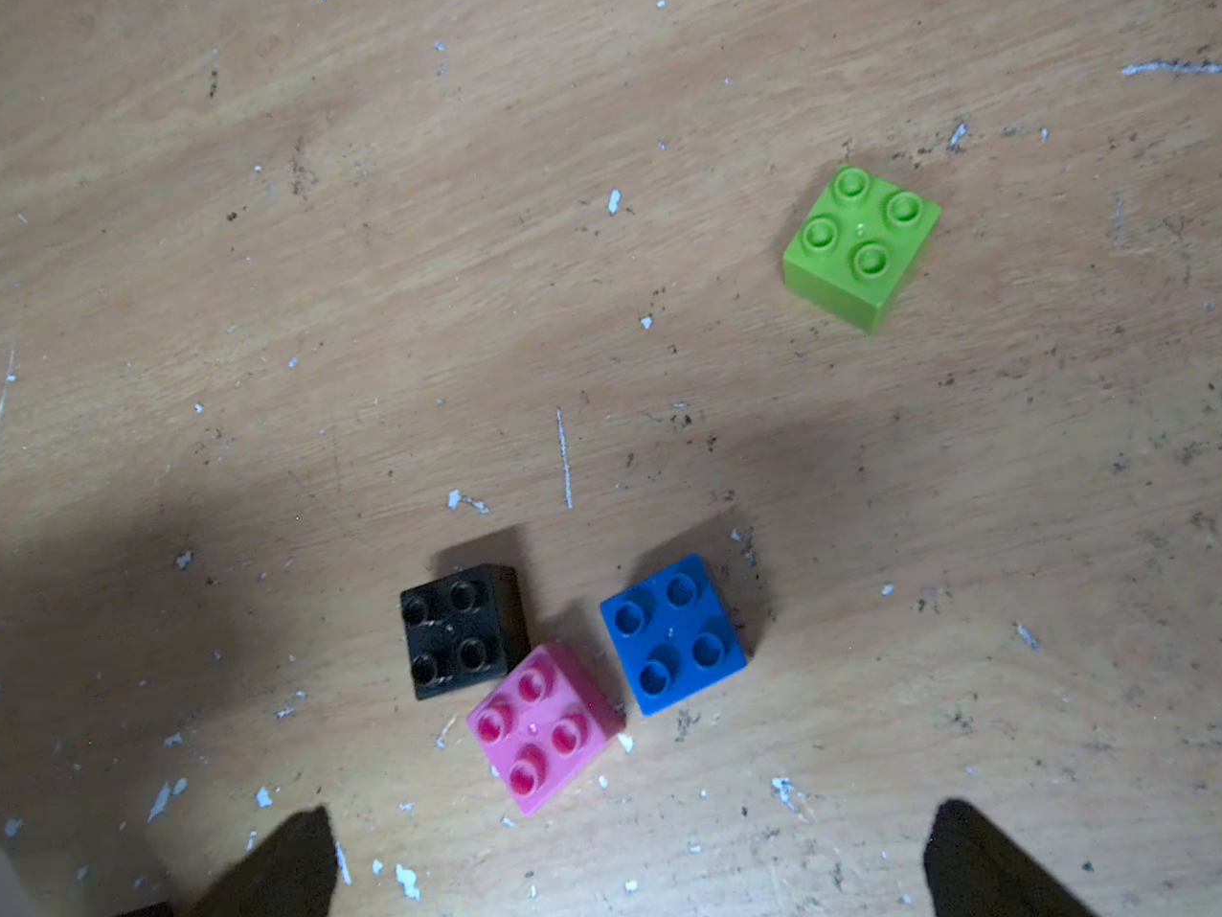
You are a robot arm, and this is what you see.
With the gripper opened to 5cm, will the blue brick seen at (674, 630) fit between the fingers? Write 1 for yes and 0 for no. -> 1
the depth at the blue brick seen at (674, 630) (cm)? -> 17.6
